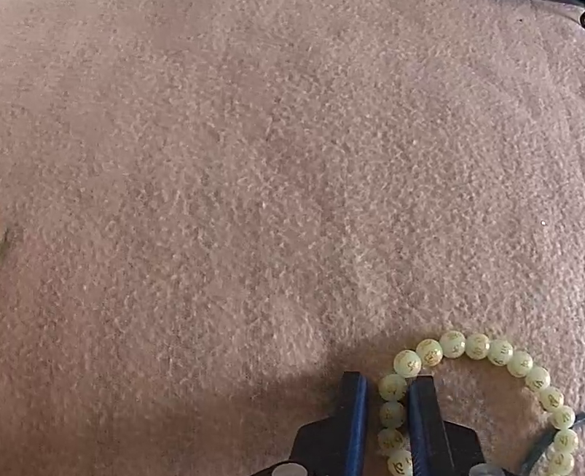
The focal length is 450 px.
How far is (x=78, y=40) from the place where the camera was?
164mm

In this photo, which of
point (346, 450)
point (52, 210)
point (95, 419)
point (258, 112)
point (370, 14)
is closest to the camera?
point (346, 450)

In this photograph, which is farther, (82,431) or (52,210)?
(52,210)

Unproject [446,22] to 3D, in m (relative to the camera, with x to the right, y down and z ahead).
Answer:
(0.067, -0.104, 0.187)

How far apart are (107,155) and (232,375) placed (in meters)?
0.083

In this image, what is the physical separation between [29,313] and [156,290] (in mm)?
42

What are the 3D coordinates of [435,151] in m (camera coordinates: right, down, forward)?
(0.049, -0.031, 0.151)

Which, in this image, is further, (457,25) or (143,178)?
(457,25)

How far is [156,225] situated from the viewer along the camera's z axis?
131 millimetres

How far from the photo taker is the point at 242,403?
0.367 feet

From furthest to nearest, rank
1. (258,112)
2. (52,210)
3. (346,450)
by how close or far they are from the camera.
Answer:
1. (258,112)
2. (52,210)
3. (346,450)

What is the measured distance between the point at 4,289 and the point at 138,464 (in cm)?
6.7

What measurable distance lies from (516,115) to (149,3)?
16.7cm

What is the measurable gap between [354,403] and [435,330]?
3.7cm

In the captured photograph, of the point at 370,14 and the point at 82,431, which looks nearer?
the point at 82,431

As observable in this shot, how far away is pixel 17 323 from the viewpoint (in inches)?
4.54

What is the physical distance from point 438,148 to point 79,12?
0.170 metres

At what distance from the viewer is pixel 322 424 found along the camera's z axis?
9.6 cm

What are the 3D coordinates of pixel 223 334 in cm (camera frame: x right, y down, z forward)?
(-1.9, 2.6, 11.9)

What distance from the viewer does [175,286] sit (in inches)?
4.89

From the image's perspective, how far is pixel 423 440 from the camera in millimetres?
84

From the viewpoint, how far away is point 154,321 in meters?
0.119

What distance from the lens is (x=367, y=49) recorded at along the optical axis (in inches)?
6.74
